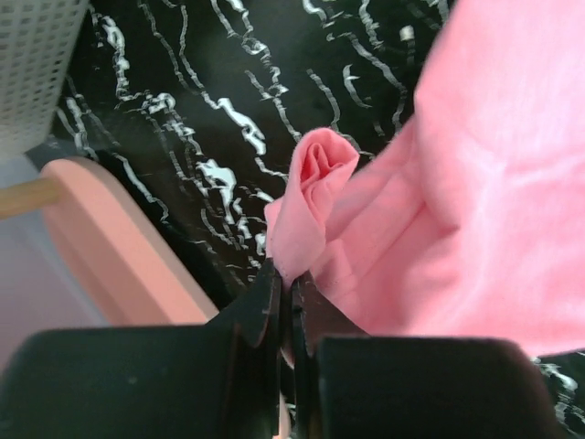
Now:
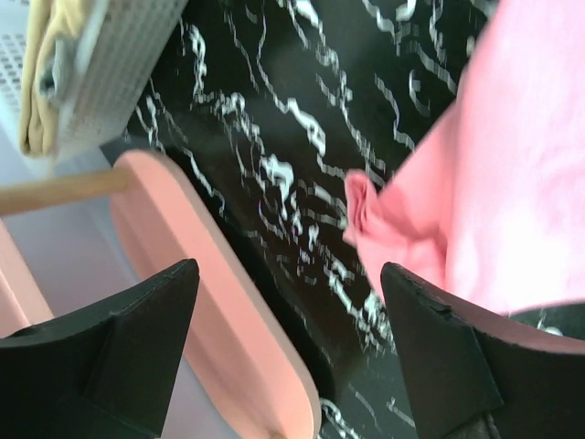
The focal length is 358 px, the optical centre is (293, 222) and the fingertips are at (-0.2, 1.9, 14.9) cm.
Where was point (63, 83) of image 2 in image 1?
out of view
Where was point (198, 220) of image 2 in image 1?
[137, 231]
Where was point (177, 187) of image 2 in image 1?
[109, 194]
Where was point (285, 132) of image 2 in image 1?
[220, 131]
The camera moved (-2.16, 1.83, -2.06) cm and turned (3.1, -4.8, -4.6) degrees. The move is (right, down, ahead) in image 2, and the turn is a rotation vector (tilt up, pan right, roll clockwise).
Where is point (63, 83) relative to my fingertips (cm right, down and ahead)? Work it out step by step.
Same point in image 1: out of view, so can't triangulate
Depth by eye ~ 27.1 cm
Right of the camera ~ -17.7 cm
Down from the camera ~ -10.7 cm
Offset = (right, down, depth) - fingertips = (-17.7, -10.7, 27.1) - (-0.2, 1.9, 14.9) = (-17.5, -12.6, 12.2) cm
Between the fingers? no
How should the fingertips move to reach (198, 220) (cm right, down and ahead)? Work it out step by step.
Same point in image 1: (137, 231)
Lens distortion: small
With the camera's turn undone = (137, 231) rotated by (-3.1, 4.8, 4.6) degrees = (170, 239)
Disparity in x = 170 - 198 = -28 px
Pixels from centre = 170 - 293 = -123 px
Depth = (focal length * move right - pixels from centre * move ahead) / disparity = (358 * (-2.16) - (-123) * (-2.06)) / (-28) = (-773.28 - 253.38) / (-28) = -1026.66 / (-28) = 36.7 cm
Right of the camera = (x - centre x) * depth / focal length = (198 - 293) * 36.7 / 358 = -9.7 cm
Down from the camera = (y - centre y) * depth / focal length = (220 - 222) * 36.7 / 358 = -0.2 cm
Offset = (right, down, depth) - fingertips = (-9.7, -0.2, 36.7) - (-0.2, 1.9, 14.9) = (-9.5, -2.1, 21.8) cm
Between the fingers? no
